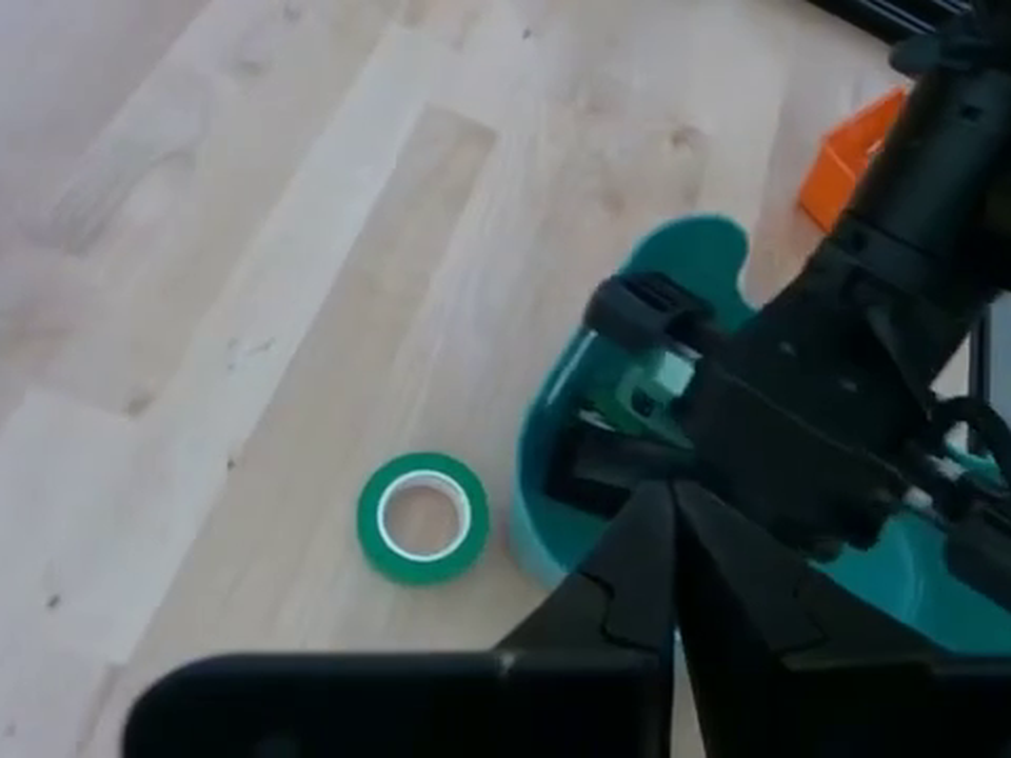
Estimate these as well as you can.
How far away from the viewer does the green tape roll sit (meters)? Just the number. 0.326
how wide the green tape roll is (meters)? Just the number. 0.059
